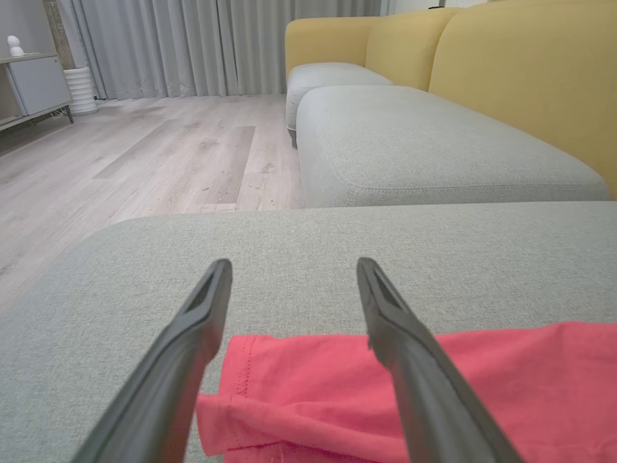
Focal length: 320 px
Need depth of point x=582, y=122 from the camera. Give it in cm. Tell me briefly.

The range from the camera to point x=582, y=122 is 71.4 cm.

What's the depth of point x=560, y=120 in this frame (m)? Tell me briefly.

Point x=560, y=120 is at a depth of 0.774 m.

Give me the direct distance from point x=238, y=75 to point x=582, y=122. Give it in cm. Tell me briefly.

As the crow flies, point x=238, y=75 to point x=582, y=122 is 324.0 cm.

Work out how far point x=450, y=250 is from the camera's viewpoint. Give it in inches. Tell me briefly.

The distance between the lens and point x=450, y=250 is 12.3 in.

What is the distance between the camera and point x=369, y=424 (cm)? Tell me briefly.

Seen from the camera, point x=369, y=424 lies at a depth of 16.5 cm.

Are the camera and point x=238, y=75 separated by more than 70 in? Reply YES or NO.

YES

